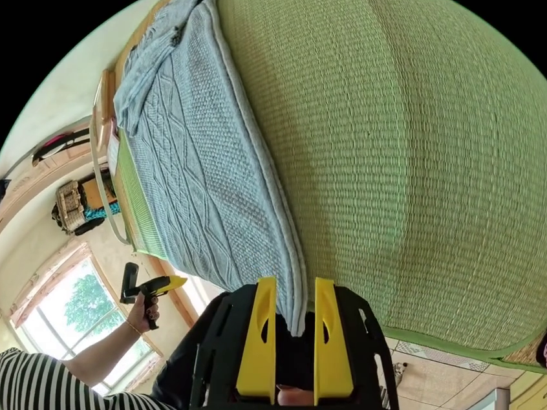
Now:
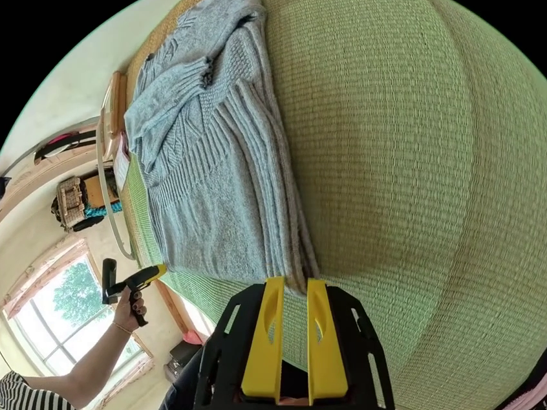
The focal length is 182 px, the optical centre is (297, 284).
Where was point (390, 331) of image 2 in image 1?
[366, 175]
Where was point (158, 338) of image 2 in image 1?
[168, 337]
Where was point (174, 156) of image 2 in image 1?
[152, 109]
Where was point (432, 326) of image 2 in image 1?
[419, 142]
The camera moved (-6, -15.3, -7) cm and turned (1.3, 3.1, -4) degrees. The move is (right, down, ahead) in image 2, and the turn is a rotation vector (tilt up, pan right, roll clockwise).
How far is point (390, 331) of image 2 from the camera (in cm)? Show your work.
Same point in image 1: (366, 175)
Lens distortion: too large to triangulate
Estimated depth: about 21.7 cm
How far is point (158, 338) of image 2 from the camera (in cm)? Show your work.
Same point in image 1: (168, 337)
Lens distortion: too large to triangulate
Estimated depth: about 301.6 cm
